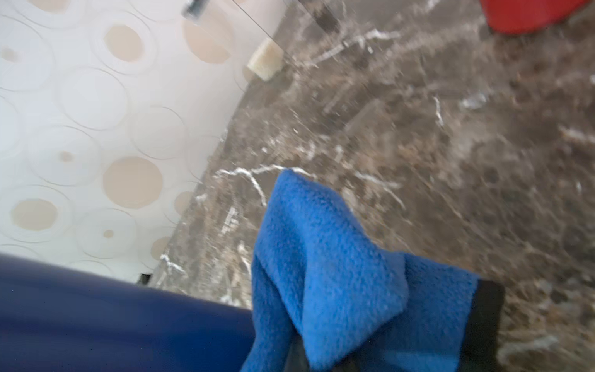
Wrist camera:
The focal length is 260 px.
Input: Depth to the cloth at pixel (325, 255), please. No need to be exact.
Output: Approx. 3 inches.
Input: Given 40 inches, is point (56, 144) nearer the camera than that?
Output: Yes.
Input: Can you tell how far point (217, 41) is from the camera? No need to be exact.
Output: Approx. 18 inches.
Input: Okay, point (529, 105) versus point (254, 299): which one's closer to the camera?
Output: Point (254, 299).
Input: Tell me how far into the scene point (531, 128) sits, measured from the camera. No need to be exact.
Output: Approx. 5 inches.
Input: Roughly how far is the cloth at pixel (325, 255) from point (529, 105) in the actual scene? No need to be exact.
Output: Approx. 6 inches.
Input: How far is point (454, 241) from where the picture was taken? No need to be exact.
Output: Approx. 5 inches.
